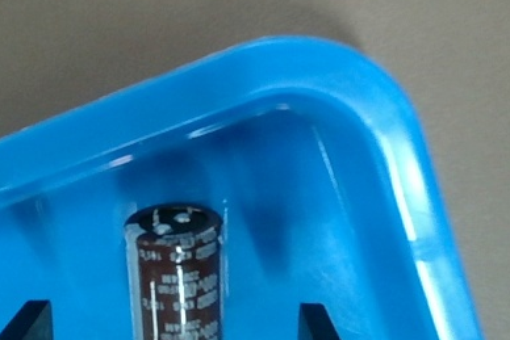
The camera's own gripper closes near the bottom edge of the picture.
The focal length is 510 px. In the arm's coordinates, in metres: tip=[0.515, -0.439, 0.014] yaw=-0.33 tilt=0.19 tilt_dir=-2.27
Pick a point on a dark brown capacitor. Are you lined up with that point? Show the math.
Dark brown capacitor: at (175, 289)
Spot straight below the gripper: (174, 338)
Error right in the image ≈ 0.002 m
Error up in the image ≈ 0.024 m
Image right, in the arm's axes = (cos(yaw), sin(yaw)) = (cos(-0.33), sin(-0.33)) = (0.946, -0.324)
Image up, in the arm's axes = (-sin(yaw), cos(yaw)) = (0.324, 0.946)
Move = error right × image right + error up × image up = 0.002 × (0.946, -0.324) + 0.024 × (0.324, 0.946) = (0.010, 0.022) m
Goal = tip + move = (0.515, -0.439) + (0.010, 0.022) = (0.525, -0.417) m
Distance to move = √(0.010² + 0.022²) = 0.024 m
Lined up (within 0.02 m)? 0.024 ≥ 0.02, so no
